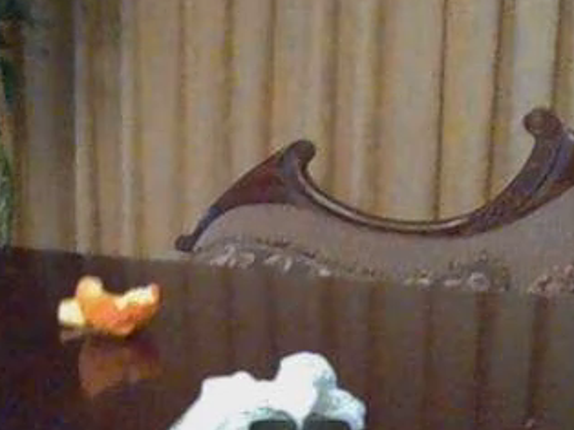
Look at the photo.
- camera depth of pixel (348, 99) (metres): 2.25
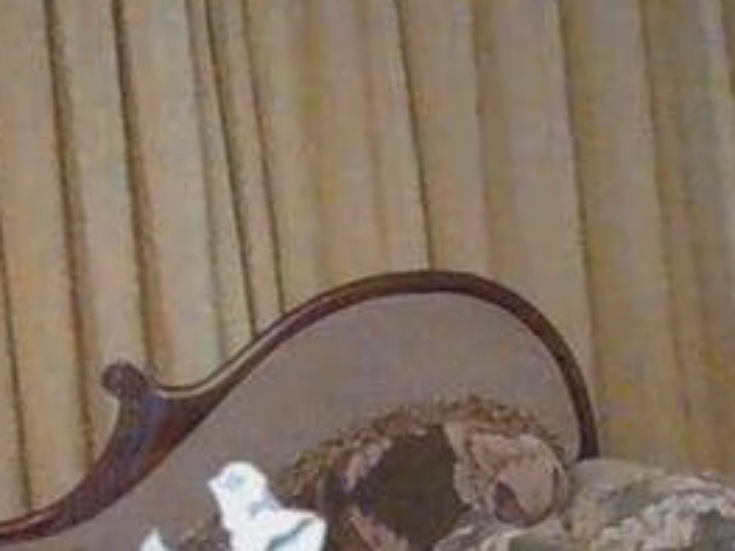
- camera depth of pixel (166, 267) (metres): 2.38
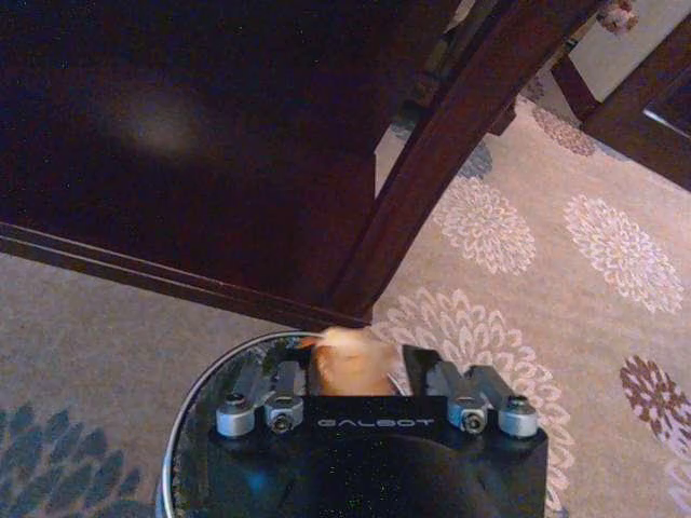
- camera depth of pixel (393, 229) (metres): 0.57
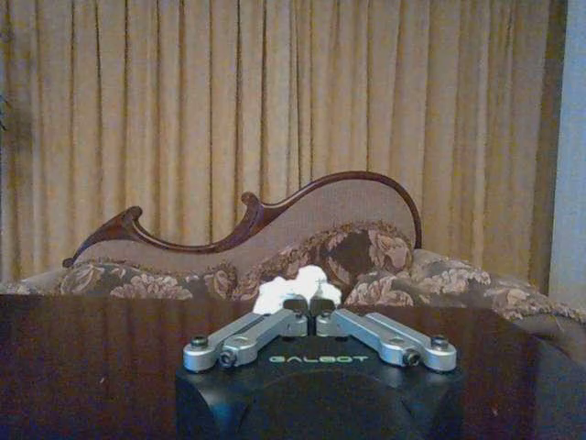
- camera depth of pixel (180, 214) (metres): 2.22
